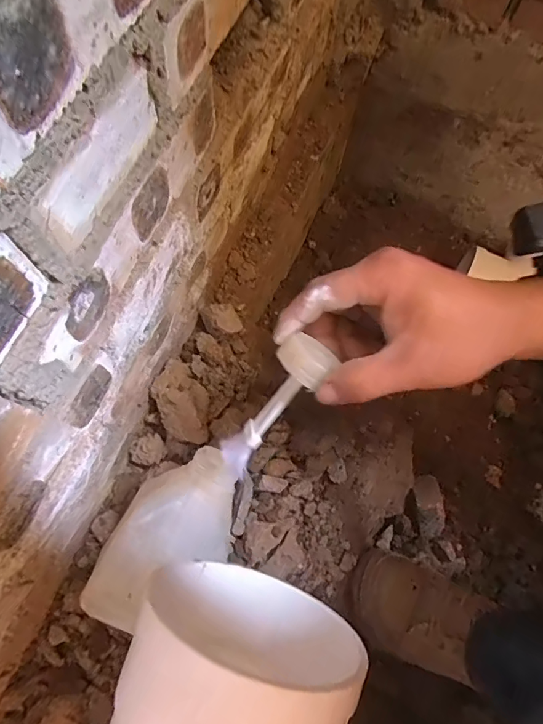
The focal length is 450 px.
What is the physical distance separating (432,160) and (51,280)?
0.68 m

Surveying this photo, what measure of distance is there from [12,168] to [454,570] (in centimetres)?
67.1

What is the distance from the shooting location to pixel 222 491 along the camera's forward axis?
354 millimetres

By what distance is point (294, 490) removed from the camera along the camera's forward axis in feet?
1.48

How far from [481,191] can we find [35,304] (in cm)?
74.0

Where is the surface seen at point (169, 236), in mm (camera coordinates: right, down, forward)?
(-78, -97, 342)

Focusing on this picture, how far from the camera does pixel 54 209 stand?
21.2 centimetres

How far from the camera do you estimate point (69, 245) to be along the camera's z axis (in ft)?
0.77

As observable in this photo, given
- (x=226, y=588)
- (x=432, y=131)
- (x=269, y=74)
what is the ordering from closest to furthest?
(x=226, y=588) < (x=269, y=74) < (x=432, y=131)

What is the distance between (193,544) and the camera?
33.8 cm

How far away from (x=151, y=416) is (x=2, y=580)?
18.8cm

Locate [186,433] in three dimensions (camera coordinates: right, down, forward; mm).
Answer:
(-82, 69, 430)

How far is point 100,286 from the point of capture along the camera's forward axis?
0.28 m

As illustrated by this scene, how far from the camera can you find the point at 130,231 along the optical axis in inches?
11.24

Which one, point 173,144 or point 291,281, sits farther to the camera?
point 291,281

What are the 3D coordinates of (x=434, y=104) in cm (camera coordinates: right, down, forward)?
(23.7, -37.4, 64.9)

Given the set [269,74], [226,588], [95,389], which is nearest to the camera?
[226,588]

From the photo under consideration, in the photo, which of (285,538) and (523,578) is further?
(523,578)

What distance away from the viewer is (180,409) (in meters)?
0.42

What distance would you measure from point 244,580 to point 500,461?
59.2 centimetres

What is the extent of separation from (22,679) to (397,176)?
2.742 ft

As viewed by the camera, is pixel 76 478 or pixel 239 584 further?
pixel 76 478

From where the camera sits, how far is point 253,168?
462 mm
